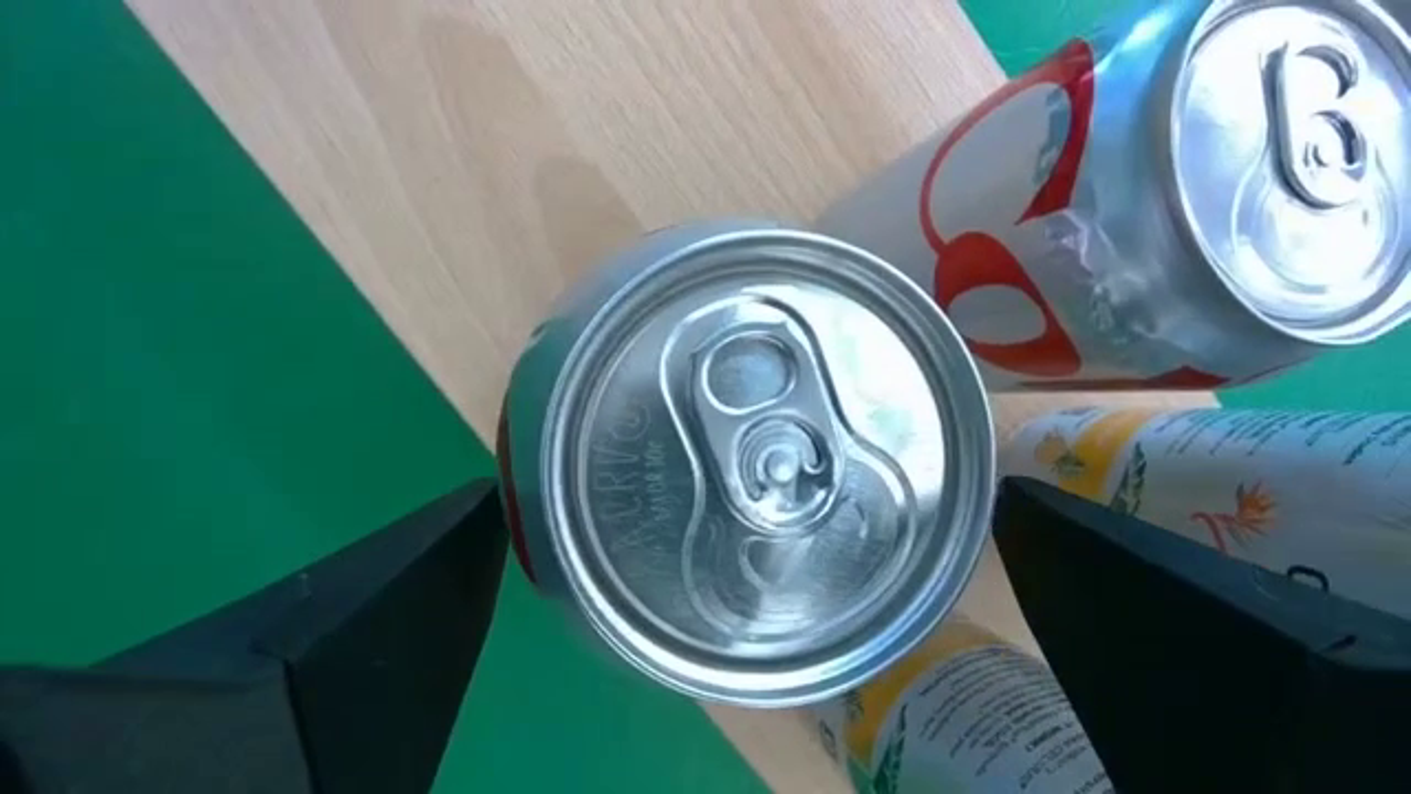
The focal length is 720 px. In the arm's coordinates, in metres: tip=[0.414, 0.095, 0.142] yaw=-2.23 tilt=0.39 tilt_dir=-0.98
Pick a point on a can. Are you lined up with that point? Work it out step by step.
Can: at (746, 431)
Spot straight below the gripper: (772, 520)
Error right in the picture ≈ -0.007 m
Error up in the picture ≈ 0.014 m
Picture right, in the arm's axes = (cos(yaw), sin(yaw)) = (cos(-2.23), sin(-2.23)) = (-0.612, -0.790)
Picture up, in the arm's axes = (-sin(yaw), cos(yaw)) = (0.790, -0.612)
Move = error right * picture right + error up * picture up = -0.007 * (-0.612, -0.790) + 0.014 * (0.790, -0.612) = (0.015, -0.003) m
Goal = tip + move = (0.414, 0.095) + (0.015, -0.003) = (0.429, 0.092) m
Length of the move = sqrt(0.015^2 + (-0.003)^2) = 0.015 m
Lined up (within 0.02 m)? 0.015 < 0.02, so yes
